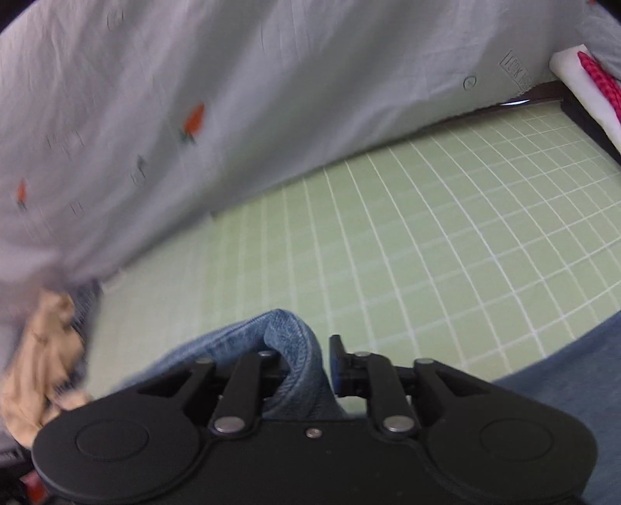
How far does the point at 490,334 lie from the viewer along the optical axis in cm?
23.4

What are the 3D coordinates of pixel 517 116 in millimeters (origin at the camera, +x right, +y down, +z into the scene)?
(403, -309, 412)

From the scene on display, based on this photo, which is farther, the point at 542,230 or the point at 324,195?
the point at 324,195

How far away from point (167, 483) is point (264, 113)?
42.7 cm

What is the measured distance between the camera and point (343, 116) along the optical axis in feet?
1.288

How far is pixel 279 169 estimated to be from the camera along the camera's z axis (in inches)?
17.46

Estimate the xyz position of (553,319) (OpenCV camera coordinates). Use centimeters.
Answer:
(23.7, 4.8, 21.3)

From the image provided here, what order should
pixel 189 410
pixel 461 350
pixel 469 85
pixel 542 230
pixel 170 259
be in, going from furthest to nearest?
pixel 170 259 → pixel 469 85 → pixel 542 230 → pixel 461 350 → pixel 189 410

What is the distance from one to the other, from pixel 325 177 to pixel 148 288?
1.333ft

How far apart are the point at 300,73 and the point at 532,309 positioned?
40.5cm

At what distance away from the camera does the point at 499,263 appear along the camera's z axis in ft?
0.904

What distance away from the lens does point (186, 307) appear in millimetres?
427

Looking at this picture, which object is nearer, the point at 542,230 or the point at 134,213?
the point at 542,230

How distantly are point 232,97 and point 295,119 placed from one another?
0.099 m

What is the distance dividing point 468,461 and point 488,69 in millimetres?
482

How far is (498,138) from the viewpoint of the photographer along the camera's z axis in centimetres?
41.3

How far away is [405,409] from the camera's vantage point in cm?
6.1

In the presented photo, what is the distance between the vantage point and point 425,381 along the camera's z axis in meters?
0.075

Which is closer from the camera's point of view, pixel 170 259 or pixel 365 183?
pixel 365 183

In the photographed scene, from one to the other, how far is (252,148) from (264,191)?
0.278 ft

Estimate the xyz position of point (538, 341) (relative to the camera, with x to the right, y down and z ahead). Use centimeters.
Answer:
(21.2, 6.7, 20.8)

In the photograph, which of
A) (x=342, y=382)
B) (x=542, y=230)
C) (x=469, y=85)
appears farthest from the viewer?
(x=469, y=85)

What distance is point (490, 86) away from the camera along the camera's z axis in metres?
0.316
